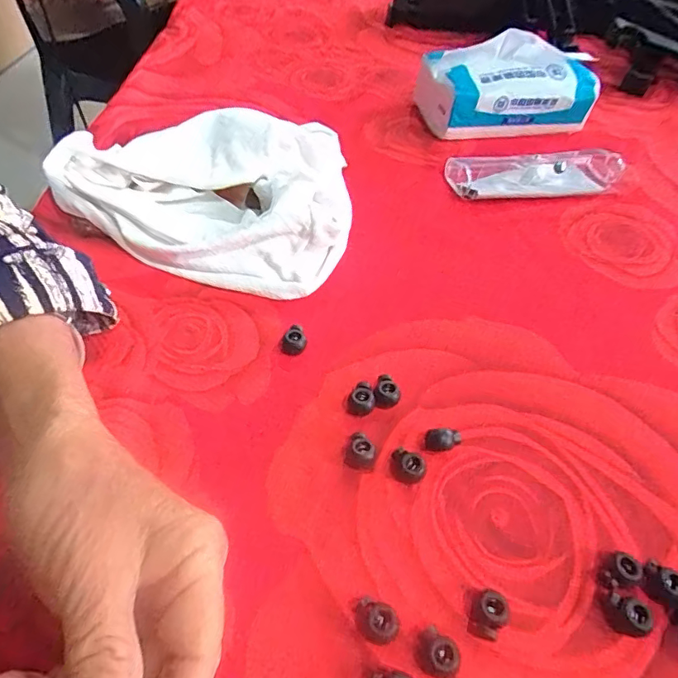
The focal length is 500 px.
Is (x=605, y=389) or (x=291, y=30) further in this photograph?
(x=291, y=30)

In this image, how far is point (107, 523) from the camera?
0.173 meters

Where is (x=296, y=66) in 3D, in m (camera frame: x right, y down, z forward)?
(-0.051, -0.325, 0.597)

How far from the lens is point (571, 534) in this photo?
249 millimetres

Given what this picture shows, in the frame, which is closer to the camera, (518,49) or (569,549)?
(569,549)

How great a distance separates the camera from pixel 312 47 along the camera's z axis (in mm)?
625

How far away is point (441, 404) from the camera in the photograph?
0.295 metres

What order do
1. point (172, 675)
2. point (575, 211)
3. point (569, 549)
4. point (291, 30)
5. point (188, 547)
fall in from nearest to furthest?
1. point (172, 675)
2. point (188, 547)
3. point (569, 549)
4. point (575, 211)
5. point (291, 30)

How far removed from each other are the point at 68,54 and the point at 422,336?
896 millimetres

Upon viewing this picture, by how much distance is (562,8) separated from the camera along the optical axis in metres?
0.699

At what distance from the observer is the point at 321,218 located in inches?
13.03

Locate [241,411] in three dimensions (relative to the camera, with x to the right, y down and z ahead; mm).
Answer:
(-56, 41, 286)

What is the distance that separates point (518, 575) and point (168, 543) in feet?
0.526

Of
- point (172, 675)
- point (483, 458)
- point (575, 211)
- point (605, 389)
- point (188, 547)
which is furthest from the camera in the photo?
point (575, 211)

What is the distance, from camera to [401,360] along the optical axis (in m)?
0.316

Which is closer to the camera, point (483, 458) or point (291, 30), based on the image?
point (483, 458)

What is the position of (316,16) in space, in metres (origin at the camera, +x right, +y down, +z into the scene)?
(-0.031, -0.446, 0.691)

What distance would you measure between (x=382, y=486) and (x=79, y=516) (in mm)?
143

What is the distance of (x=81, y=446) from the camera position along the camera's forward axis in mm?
189

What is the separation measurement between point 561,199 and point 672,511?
0.272 metres

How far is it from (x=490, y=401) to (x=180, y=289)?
8.46 inches

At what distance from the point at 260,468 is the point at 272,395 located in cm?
4.7

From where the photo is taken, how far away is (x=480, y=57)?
0.463 meters
